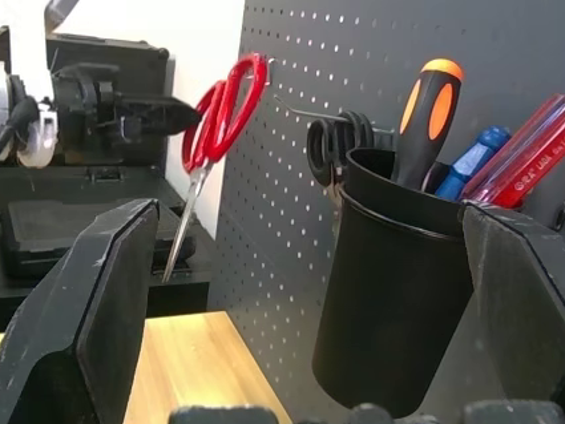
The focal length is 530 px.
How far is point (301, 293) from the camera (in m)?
0.50
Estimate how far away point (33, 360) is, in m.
0.08
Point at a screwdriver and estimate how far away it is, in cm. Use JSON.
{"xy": [430, 108], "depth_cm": 27.0}
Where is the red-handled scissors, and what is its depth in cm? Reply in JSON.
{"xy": [217, 132], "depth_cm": 34.9}
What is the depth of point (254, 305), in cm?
60.0
